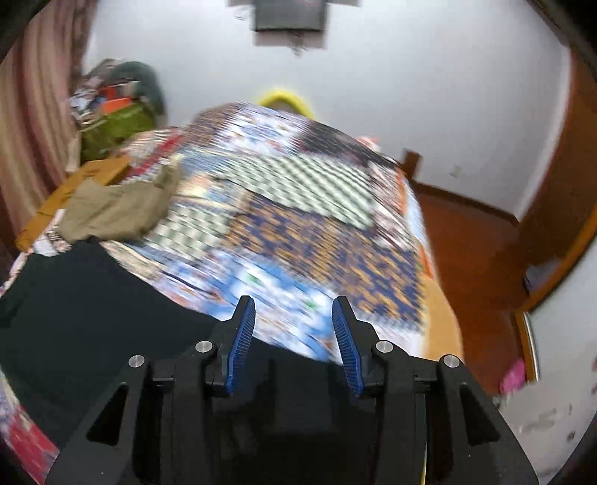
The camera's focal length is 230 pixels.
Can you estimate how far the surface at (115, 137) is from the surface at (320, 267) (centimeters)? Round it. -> approximately 161 centimeters
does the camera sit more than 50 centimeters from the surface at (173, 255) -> no
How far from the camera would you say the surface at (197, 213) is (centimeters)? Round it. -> approximately 34 centimeters
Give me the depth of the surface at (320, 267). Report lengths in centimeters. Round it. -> approximately 30 centimeters
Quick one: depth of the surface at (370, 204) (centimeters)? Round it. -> approximately 39 centimeters
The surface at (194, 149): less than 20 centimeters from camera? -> no
